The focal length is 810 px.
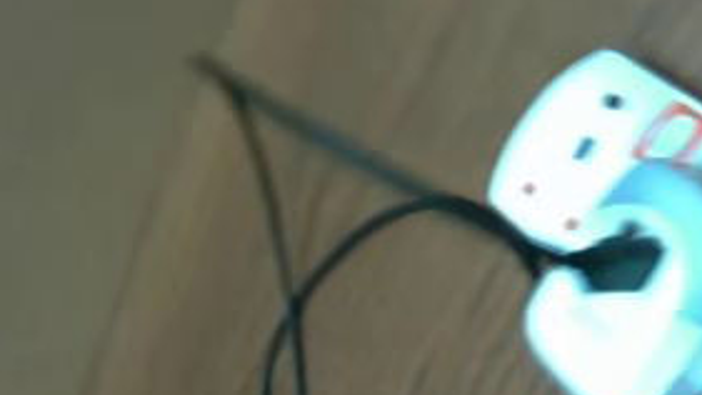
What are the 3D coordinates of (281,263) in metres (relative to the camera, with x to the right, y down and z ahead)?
(-0.037, 0.036, 0.438)

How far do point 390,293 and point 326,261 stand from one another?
50 millimetres

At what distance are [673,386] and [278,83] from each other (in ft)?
0.978

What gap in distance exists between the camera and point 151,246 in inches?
21.90

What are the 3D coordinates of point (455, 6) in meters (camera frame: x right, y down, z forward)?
(0.046, -0.082, 0.358)

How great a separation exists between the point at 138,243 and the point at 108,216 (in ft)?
0.109

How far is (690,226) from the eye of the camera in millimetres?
201

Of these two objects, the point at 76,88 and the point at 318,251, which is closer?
the point at 318,251

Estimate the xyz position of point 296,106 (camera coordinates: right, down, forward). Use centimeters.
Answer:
(-2.8, -4.8, 44.2)

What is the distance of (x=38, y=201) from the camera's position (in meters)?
0.513

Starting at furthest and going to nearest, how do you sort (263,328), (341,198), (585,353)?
(263,328) > (341,198) > (585,353)

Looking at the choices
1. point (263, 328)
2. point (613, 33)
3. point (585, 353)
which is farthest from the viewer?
point (263, 328)

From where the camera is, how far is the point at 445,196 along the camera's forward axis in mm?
348

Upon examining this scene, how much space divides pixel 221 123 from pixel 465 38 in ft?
0.645

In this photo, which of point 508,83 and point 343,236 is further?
point 343,236

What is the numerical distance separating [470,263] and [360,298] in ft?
0.232

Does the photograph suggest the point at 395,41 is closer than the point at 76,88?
Yes

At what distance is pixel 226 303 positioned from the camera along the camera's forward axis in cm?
47.7

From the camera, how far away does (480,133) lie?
0.339 metres

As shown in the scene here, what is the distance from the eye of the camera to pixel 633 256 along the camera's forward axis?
209 mm

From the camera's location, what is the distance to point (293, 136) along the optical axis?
1.447ft

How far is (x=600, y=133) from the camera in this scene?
26.3cm

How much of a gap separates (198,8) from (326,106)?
0.391ft
